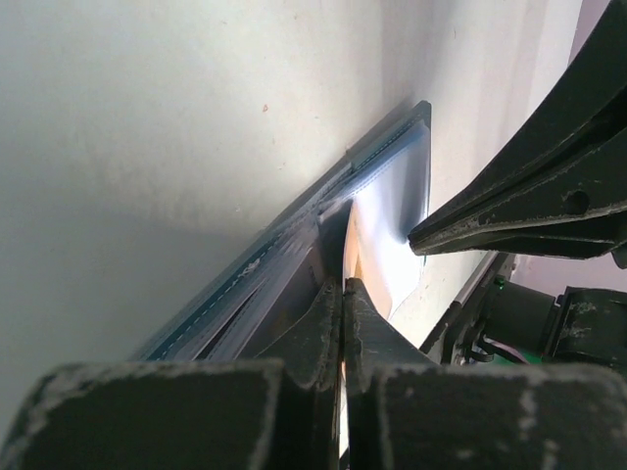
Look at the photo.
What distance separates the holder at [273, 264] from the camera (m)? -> It's about 0.127 m away.
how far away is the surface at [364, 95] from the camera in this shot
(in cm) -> Approximately 15.4 cm.
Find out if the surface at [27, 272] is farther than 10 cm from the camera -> no
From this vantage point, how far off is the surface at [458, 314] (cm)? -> 35.8 cm from the camera.
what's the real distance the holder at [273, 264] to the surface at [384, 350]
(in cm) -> Around 5.4 cm.
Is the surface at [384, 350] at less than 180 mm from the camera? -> yes
